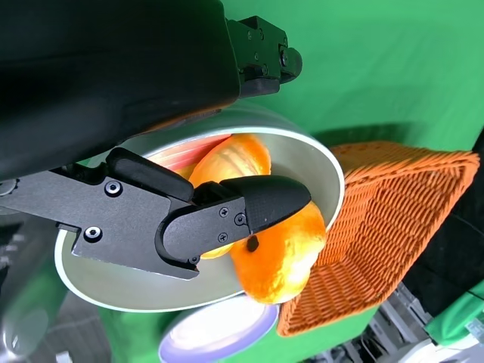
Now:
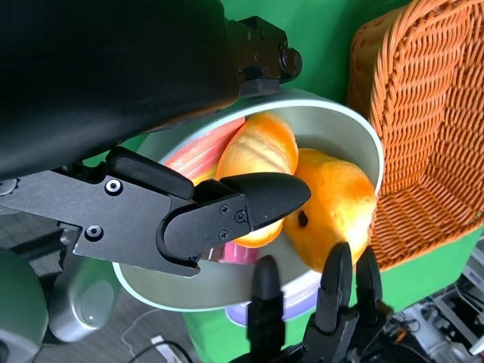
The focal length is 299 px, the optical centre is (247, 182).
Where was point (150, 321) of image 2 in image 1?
[60, 336]
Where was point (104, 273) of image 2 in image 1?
[43, 299]
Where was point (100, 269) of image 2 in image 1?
[40, 295]
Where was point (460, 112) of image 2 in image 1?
[376, 217]
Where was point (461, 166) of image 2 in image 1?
[371, 256]
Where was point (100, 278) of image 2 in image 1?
[38, 305]
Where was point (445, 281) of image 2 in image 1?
[351, 335]
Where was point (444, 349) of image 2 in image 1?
out of view
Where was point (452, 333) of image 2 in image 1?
out of view
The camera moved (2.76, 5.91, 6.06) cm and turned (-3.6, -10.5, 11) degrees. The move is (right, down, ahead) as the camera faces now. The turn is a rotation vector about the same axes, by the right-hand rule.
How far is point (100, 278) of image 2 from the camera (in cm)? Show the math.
Same point in image 1: (38, 305)
Lens distortion: small
Corrected for the turn = (38, 305) rotated by (3.6, 10.5, -11) degrees = (136, 302)
Shift in x = 136 - 100 = 36 px
Pixels from centre = 136 - 247 = -111 px
Depth = (focal length * move right - pixels from centre * move ahead) / shift = (299 * 2.76 - (-111) * 6.06) / 36 = (825.24 - (-672.66)) / 36 = 1497.9 / 36 = 41.6 cm
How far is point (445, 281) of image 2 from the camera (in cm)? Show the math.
Same point in image 1: (351, 335)
Lens distortion: small
Corrected for the turn = (351, 335) rotated by (3.6, 10.5, -11) degrees = (441, 296)
Shift in y = 296 - 281 = 15 px
Pixels from centre = 296 - 182 = 114 px
Depth = (focal length * move down - pixels from centre * move ahead) / shift = (299 * 5.91 - 114 * 6.06) / 15 = (1767.09 - 690.84) / 15 = 1076.25 / 15 = 71.8 cm
